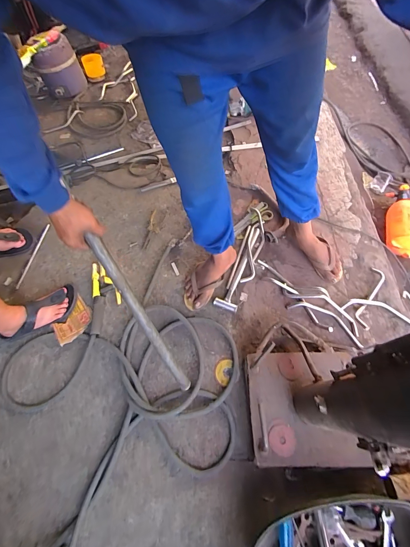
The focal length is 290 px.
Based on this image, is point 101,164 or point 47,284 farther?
point 101,164

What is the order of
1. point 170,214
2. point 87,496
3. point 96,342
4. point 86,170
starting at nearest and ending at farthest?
point 87,496 → point 96,342 → point 170,214 → point 86,170

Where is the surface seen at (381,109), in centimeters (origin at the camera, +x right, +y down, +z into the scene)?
(96.3, -89.6, 147.2)

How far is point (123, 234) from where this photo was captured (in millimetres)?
1100

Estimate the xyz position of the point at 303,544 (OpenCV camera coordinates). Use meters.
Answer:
(0.203, 0.545, 0.698)

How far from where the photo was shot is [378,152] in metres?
1.338

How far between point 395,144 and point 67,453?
1.754 metres

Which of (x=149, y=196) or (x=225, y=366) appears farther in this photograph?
(x=149, y=196)

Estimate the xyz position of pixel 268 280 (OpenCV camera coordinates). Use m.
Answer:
(0.210, 0.012, 0.981)

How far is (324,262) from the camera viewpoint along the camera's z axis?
94.9cm

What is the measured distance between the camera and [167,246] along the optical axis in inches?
41.73

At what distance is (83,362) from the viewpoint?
909mm

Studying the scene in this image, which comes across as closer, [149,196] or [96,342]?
[96,342]

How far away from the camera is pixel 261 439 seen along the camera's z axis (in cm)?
74.9

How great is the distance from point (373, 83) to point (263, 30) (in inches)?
63.57

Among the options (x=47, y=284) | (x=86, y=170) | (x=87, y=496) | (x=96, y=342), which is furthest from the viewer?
(x=86, y=170)

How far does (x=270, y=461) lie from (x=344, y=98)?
1722mm

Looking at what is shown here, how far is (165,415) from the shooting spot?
80.8 cm

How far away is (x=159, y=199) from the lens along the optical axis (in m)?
1.161

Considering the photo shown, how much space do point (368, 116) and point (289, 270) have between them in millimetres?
1111

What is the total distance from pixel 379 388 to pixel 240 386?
0.512 meters

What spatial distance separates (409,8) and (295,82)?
225mm

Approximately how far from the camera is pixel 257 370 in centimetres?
80.9
